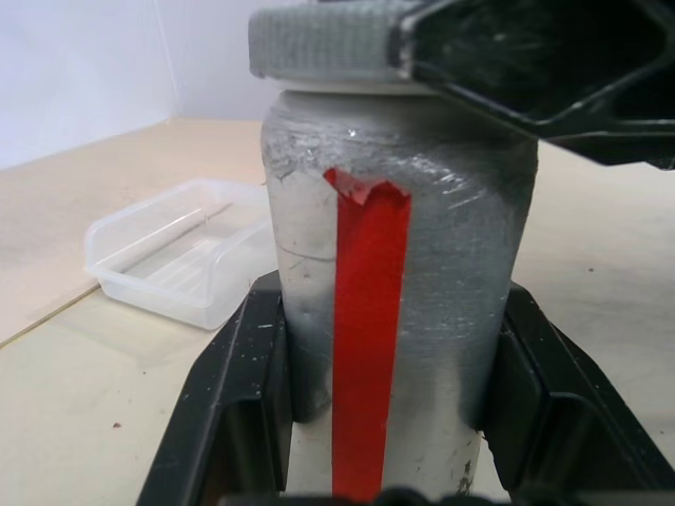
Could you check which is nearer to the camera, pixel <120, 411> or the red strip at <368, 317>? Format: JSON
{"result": "red strip at <368, 317>"}
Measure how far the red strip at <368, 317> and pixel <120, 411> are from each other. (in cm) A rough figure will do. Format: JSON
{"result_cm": 17}
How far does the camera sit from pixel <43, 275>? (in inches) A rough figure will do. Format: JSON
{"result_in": 11}
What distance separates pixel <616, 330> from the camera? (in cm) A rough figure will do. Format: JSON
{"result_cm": 20}
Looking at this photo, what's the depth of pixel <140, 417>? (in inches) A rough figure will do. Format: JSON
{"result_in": 7}
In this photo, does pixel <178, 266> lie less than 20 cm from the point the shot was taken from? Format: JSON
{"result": false}
